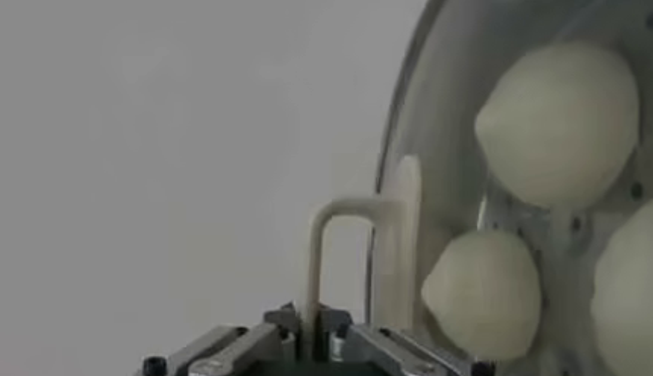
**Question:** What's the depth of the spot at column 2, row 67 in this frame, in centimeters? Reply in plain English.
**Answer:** Seen from the camera, the spot at column 2, row 67 lies at a depth of 47.5 centimeters.

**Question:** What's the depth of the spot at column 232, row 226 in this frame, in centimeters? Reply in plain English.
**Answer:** Seen from the camera, the spot at column 232, row 226 lies at a depth of 50.4 centimeters.

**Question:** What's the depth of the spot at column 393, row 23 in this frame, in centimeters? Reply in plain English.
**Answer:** Seen from the camera, the spot at column 393, row 23 lies at a depth of 52.5 centimeters.

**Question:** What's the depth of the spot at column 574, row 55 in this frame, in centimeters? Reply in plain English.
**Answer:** Seen from the camera, the spot at column 574, row 55 lies at a depth of 26.4 centimeters.

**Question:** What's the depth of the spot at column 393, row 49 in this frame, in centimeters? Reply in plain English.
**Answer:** Seen from the camera, the spot at column 393, row 49 lies at a depth of 52.4 centimeters.

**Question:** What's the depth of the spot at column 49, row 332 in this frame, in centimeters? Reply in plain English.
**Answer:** Seen from the camera, the spot at column 49, row 332 lies at a depth of 48.3 centimeters.

